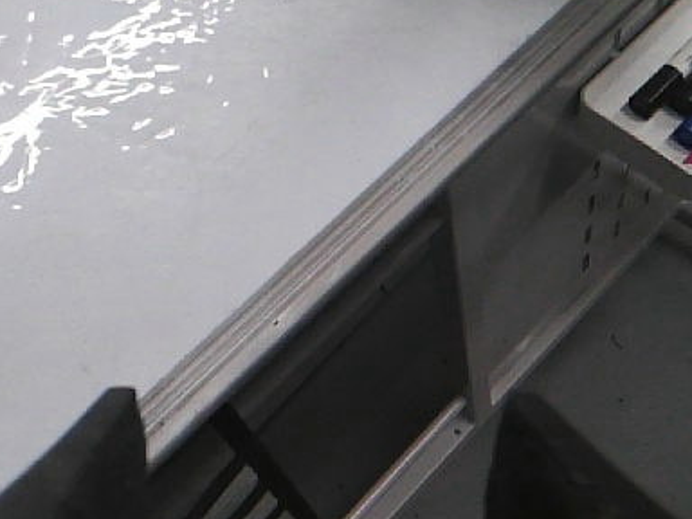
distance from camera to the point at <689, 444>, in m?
1.088
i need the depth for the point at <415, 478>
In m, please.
0.684
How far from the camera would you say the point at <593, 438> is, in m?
1.108
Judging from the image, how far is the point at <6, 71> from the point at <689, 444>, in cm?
101.0
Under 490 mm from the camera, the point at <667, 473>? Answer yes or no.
No
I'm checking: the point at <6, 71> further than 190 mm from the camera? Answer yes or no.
Yes
